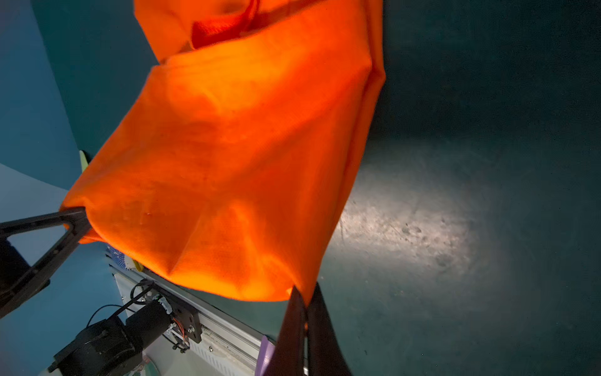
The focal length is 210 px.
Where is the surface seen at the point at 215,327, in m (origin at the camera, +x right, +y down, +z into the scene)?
(-0.149, 0.245, 0.366)

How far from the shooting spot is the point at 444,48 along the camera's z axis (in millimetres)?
128

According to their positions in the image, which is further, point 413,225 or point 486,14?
point 413,225

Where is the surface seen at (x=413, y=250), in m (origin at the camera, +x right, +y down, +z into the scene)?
(0.089, 0.055, 0.166)

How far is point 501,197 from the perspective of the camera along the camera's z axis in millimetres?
131

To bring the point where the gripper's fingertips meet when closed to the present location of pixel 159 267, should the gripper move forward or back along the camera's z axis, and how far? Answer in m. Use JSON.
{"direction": "forward", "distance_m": 0.047}

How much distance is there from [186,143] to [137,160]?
3.8cm

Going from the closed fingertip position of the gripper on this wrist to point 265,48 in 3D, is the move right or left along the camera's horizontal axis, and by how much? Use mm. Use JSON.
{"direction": "left", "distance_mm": 23}

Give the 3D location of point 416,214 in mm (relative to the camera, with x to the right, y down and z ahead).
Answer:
(87, 27, 159)

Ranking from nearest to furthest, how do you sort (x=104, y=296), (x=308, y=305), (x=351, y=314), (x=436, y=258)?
(x=308, y=305), (x=436, y=258), (x=351, y=314), (x=104, y=296)

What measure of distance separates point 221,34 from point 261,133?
0.283ft

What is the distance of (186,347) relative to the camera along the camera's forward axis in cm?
44.6

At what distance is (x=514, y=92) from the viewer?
118mm

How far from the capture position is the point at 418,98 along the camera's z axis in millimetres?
140

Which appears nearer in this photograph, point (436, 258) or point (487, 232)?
point (487, 232)

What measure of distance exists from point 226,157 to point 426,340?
222 millimetres

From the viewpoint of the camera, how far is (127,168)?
0.166m

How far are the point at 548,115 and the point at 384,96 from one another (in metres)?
0.086

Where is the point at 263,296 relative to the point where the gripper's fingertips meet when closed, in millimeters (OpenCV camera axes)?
(-19, 8, 16)

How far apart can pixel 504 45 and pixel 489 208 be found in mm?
90

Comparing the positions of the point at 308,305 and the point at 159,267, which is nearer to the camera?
the point at 308,305

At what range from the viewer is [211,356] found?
0.397 meters

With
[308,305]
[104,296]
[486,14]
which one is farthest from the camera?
[104,296]

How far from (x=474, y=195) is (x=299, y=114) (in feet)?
0.417

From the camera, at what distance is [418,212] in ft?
0.517

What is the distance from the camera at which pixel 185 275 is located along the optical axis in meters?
0.130

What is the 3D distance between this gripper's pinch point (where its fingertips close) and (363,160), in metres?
0.109
